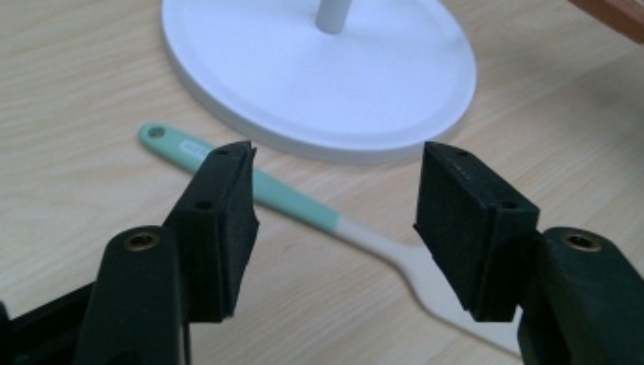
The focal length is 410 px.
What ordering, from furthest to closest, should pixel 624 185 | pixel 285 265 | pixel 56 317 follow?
1. pixel 624 185
2. pixel 285 265
3. pixel 56 317

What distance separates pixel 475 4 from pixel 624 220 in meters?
0.211

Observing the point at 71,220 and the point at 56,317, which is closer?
the point at 56,317

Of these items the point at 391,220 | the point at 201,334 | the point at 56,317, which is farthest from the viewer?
the point at 391,220

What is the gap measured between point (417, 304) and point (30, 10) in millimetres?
266

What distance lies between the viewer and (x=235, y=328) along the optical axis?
0.531 ft

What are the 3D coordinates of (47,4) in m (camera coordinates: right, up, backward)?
(-0.162, 0.105, -0.231)

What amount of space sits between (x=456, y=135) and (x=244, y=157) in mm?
190

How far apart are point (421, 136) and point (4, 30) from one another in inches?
9.36

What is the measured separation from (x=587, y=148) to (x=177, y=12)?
0.283 metres

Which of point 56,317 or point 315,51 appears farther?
point 315,51

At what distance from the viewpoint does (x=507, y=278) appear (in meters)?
0.081

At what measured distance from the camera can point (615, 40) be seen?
378 millimetres

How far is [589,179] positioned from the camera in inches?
10.36

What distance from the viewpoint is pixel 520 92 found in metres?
0.297

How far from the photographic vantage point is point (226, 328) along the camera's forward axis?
161 millimetres

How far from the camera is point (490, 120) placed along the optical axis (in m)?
0.272

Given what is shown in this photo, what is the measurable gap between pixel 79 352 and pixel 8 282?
13.6cm

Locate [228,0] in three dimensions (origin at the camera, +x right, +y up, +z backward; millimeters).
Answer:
(-60, 116, -254)

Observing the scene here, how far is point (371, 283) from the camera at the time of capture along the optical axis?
7.36 inches

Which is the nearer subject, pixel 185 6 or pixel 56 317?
pixel 56 317

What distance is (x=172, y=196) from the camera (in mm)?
186

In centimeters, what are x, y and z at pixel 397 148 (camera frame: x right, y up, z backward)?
(4.1, 1.9, -22.1)
